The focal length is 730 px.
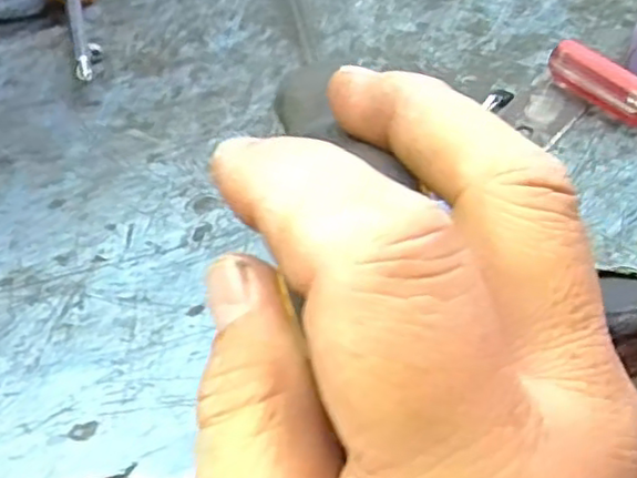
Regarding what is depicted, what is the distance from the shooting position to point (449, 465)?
0.098 metres

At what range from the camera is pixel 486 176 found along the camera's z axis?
0.413 feet

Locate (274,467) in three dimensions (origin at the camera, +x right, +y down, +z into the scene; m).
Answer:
(-0.007, 0.039, 0.128)

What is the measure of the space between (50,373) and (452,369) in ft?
0.415

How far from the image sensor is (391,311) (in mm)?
98

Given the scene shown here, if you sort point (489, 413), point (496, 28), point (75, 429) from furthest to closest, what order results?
point (496, 28) > point (75, 429) > point (489, 413)

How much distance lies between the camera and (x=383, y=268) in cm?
9.9

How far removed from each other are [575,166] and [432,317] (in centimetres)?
14.3

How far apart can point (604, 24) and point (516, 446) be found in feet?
0.781

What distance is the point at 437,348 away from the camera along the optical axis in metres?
0.098

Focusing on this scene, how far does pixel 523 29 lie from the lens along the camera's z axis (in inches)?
11.41

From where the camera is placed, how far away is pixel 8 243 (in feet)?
0.765

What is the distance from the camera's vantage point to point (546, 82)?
0.848 feet

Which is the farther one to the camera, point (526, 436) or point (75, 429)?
point (75, 429)

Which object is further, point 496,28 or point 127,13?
point 127,13

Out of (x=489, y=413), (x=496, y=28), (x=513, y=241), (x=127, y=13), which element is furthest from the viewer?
(x=127, y=13)

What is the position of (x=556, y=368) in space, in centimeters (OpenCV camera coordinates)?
(4.0, 2.2, 11.7)

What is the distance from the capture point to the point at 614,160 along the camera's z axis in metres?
0.221

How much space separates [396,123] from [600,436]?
70mm

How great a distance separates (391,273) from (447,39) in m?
0.213

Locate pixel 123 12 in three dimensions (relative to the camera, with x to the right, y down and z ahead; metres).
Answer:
(-0.079, -0.095, 0.328)

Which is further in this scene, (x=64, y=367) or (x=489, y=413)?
(x=64, y=367)

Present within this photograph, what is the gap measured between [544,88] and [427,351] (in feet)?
0.612
